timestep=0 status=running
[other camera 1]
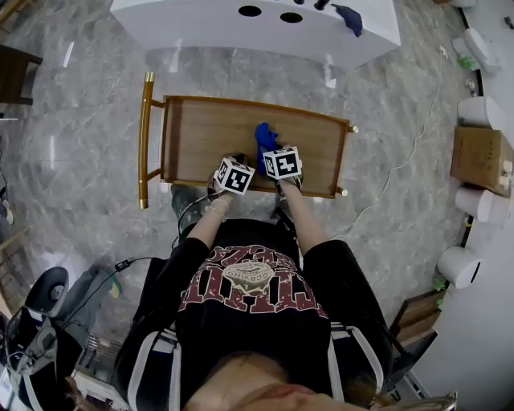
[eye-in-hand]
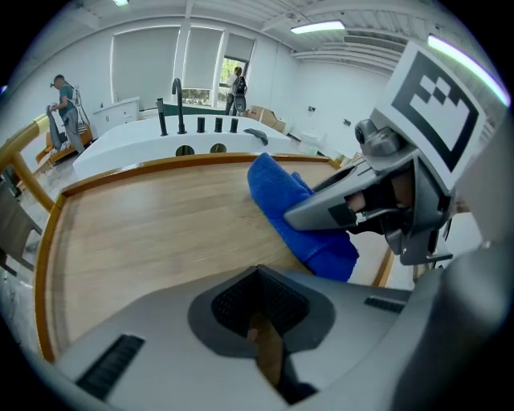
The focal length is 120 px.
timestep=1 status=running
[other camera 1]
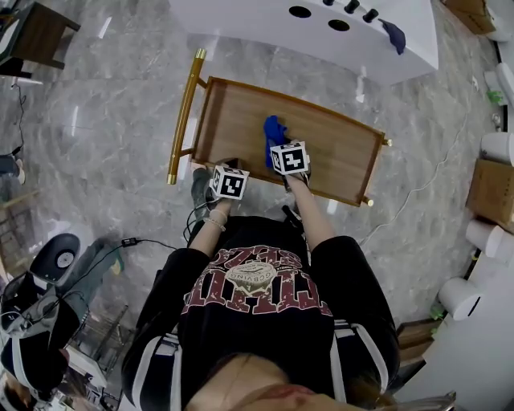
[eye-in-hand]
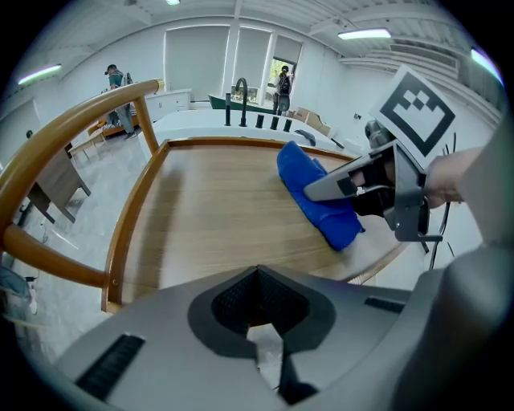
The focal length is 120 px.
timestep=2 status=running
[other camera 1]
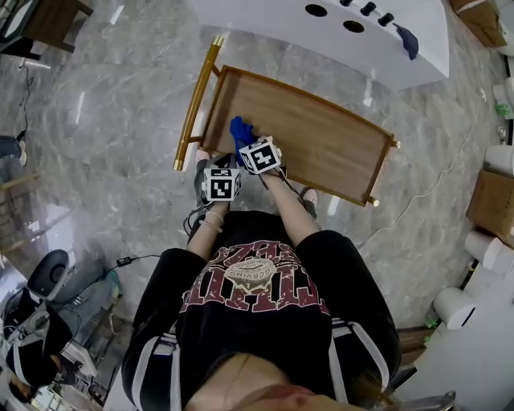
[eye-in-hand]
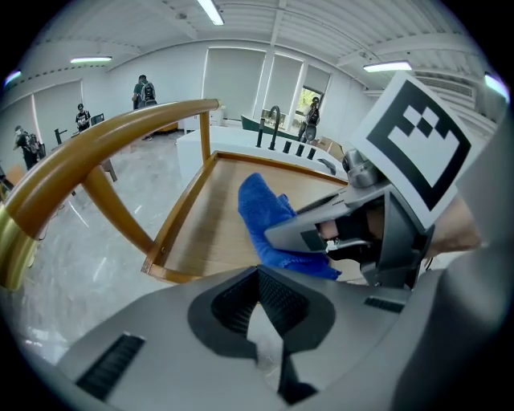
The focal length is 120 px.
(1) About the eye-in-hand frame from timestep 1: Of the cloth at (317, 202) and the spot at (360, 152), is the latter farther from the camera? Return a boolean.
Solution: true
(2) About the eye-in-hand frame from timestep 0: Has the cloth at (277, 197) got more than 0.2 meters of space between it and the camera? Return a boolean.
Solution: false
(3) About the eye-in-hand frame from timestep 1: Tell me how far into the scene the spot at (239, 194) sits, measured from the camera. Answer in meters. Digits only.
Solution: 0.167
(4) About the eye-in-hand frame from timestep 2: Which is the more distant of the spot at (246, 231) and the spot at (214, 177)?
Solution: spot at (214, 177)
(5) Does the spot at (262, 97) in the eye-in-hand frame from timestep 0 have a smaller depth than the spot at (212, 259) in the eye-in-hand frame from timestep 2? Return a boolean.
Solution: false
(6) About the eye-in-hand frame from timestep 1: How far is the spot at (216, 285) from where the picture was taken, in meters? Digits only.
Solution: 0.068
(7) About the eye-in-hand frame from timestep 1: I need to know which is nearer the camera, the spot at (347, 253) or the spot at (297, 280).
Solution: spot at (297, 280)
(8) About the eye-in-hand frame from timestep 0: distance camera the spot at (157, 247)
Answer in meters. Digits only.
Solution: 0.093
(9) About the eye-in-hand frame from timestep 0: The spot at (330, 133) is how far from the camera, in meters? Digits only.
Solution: 2.381
